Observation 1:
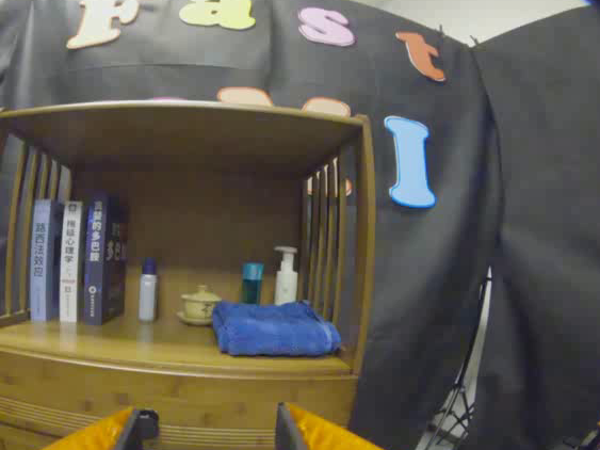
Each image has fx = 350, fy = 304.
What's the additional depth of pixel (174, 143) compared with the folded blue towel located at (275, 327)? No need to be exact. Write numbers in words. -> One hundred nineteen millimetres.
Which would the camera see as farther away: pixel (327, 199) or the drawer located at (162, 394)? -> Pixel (327, 199).
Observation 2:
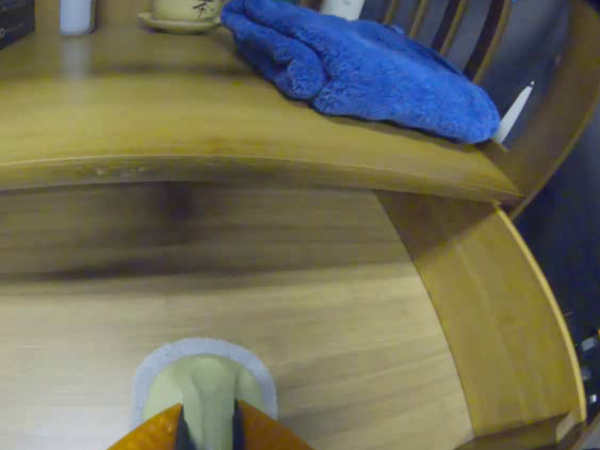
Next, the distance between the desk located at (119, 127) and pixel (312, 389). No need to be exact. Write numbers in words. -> Two hundred two millimetres.
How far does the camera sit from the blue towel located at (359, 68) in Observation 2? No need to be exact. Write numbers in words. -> One hundred sixty millimetres.
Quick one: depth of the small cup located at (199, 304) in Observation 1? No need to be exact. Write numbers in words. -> Six hundred ten millimetres.
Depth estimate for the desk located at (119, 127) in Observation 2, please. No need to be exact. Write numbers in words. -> One hundred twenty-eight millimetres.
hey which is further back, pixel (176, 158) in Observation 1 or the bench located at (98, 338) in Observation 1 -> Pixel (176, 158) in Observation 1.
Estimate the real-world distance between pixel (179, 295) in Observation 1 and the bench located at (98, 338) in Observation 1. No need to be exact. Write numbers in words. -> Two hundred eighty-one millimetres.
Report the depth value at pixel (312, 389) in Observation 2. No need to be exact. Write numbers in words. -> Two hundred millimetres.
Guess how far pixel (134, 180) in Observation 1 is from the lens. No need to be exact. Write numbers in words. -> Seven hundred nineteen millimetres.
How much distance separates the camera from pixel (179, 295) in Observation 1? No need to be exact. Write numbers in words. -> Seven hundred nine millimetres.
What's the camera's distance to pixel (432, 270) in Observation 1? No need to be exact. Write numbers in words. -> Nine hundred thirty-five millimetres.
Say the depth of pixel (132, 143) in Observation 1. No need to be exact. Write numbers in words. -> Five hundred sixty-eight millimetres.
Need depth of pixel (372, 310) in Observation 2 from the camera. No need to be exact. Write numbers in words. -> Two hundred sixty-two millimetres.
